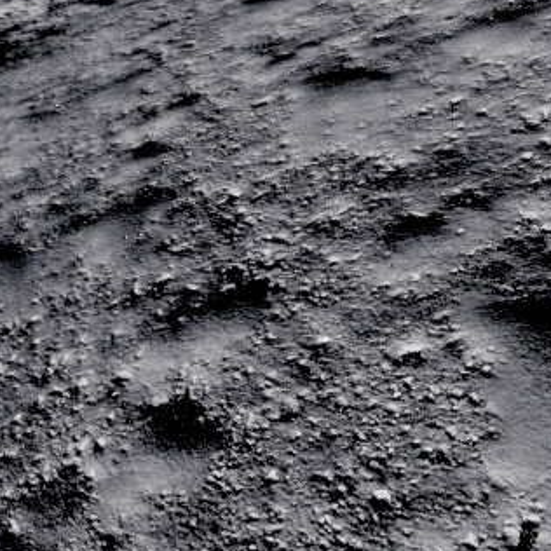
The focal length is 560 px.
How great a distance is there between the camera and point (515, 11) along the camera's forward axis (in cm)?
549

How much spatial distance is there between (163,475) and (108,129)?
18.6ft

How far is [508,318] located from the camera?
2963 mm

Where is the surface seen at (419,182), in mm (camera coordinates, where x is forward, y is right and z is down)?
(4145, 1090, -685)

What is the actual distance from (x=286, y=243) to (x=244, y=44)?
4.78 m

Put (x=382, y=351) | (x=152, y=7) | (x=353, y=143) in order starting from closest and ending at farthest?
(x=382, y=351), (x=353, y=143), (x=152, y=7)

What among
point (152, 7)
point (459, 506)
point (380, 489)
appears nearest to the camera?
point (459, 506)

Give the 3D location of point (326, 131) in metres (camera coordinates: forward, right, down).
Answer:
(5.26, 0.50, -1.32)

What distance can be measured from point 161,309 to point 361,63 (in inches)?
138

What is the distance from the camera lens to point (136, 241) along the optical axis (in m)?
5.30

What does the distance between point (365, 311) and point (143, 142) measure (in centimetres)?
445

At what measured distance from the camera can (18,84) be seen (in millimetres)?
11878

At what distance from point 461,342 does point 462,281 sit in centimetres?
46

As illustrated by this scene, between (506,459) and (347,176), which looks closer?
(506,459)

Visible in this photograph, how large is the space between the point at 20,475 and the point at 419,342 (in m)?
2.75

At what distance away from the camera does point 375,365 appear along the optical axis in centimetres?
312

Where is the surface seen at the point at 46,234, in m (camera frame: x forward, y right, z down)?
(6.24, -2.42, -0.41)

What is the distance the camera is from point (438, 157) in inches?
168

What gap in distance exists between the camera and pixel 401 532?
240 cm

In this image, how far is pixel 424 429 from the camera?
2709 millimetres

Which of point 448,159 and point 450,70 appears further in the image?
point 450,70

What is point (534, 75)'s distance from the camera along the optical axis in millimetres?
4512
